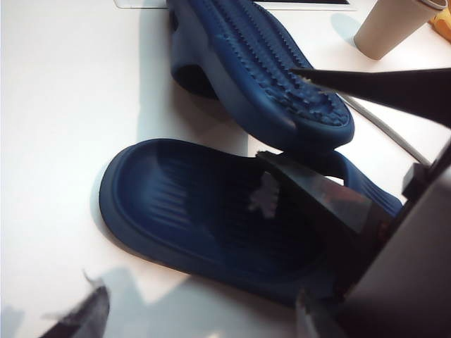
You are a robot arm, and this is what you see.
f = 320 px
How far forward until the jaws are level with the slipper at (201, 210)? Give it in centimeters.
12.1 centimeters

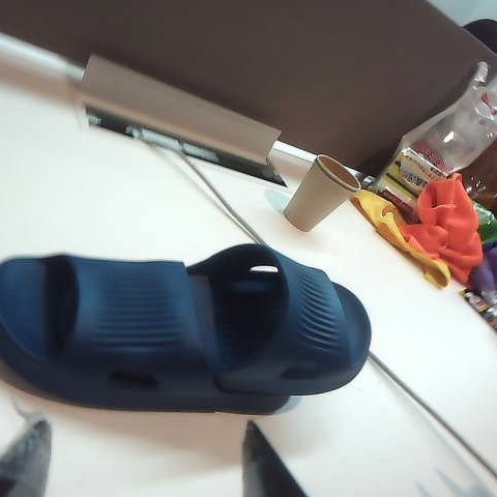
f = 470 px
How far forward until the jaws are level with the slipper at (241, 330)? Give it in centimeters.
25.3 centimeters

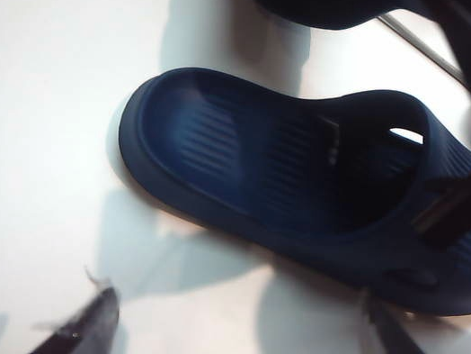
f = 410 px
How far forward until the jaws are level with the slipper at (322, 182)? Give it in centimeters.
14.3 centimeters

